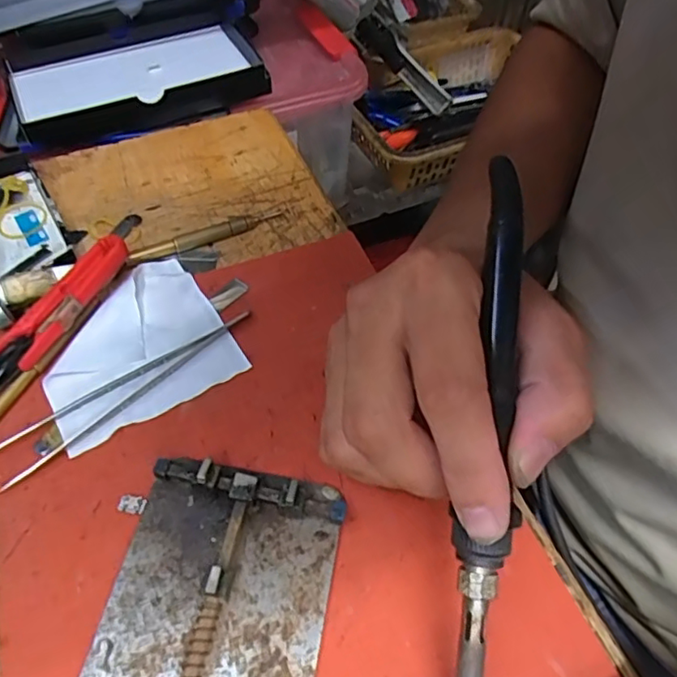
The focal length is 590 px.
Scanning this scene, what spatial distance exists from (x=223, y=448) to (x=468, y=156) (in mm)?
213

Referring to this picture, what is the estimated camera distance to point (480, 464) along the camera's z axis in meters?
0.18

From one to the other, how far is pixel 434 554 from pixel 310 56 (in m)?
0.44

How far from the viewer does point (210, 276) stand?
316 mm

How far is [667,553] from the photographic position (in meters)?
0.31

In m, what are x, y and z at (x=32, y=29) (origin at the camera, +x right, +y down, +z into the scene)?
(-0.227, -0.229, 0.421)

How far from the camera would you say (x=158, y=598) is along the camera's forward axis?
22.1 centimetres

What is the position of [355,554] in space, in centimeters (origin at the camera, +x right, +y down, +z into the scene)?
(0.6, 8.6, 23.8)

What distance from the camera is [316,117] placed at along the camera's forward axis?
0.49m

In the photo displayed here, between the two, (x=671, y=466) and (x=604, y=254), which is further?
(x=604, y=254)

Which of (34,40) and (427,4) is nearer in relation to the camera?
(34,40)

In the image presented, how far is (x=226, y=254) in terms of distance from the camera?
334 mm

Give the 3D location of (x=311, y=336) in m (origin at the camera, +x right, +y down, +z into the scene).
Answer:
(-0.014, -0.001, 0.294)

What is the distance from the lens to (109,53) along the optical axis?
45.1 centimetres

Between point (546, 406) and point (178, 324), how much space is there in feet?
0.60

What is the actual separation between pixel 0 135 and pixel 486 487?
423 mm

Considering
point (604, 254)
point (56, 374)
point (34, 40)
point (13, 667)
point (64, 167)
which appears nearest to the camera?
point (13, 667)

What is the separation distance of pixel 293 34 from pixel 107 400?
42.2 cm

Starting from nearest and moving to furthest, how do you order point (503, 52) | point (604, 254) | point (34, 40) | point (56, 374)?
point (56, 374) → point (604, 254) → point (34, 40) → point (503, 52)

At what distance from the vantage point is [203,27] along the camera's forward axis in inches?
18.71

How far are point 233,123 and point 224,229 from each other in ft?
0.36

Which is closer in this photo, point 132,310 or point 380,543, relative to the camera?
point 380,543

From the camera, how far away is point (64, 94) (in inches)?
17.42
